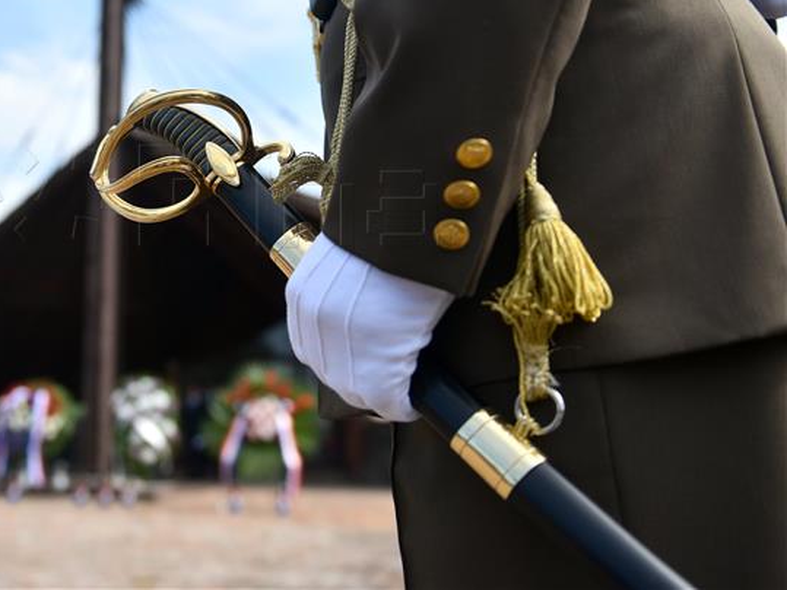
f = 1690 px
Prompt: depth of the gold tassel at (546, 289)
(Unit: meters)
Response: About 1.054 meters from the camera.

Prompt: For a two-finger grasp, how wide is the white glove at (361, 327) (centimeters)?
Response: 9.0 centimeters wide.

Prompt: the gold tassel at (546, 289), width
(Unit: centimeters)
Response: I'd say 7.2 centimeters.

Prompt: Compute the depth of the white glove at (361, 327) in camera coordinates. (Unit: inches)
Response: Roughly 41.3 inches.

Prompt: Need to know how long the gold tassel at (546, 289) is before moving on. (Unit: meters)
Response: Estimated 0.171 meters.

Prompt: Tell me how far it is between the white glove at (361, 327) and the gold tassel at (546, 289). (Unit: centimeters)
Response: About 11.9 centimeters.

